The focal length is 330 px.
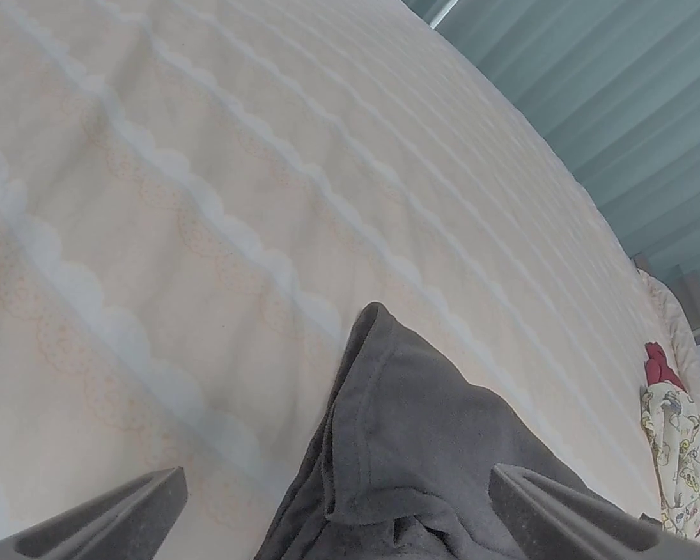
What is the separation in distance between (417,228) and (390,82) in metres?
0.26

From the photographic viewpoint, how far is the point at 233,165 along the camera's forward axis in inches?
7.30

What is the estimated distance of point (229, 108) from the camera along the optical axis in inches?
8.24

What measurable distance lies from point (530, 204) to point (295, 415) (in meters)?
0.51

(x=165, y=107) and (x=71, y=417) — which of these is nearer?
(x=71, y=417)

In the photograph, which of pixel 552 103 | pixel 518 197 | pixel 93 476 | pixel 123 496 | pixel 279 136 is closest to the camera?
pixel 123 496

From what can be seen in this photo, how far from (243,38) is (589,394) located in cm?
52.0

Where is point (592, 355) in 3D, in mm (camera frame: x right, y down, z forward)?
(317, 92, 371)

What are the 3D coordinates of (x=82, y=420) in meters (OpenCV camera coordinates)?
(-0.093, 0.047, 0.088)

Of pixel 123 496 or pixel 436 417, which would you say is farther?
pixel 436 417

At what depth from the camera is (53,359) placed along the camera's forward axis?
0.09 m

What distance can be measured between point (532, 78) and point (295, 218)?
4.740 ft

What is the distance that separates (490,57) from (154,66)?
4.612 feet

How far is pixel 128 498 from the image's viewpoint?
0.200 feet

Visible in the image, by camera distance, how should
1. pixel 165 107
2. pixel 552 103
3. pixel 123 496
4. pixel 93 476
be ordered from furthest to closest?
pixel 552 103
pixel 165 107
pixel 93 476
pixel 123 496

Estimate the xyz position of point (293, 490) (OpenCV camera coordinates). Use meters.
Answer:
(-0.022, 0.083, 0.115)

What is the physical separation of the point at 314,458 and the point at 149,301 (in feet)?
0.31

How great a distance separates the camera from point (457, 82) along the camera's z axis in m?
0.64

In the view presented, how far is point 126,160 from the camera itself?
14.7 centimetres

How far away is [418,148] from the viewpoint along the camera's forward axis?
338 mm

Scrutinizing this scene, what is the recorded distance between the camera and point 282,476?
0.12 m

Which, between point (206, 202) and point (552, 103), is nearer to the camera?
point (206, 202)

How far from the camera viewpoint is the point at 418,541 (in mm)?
113
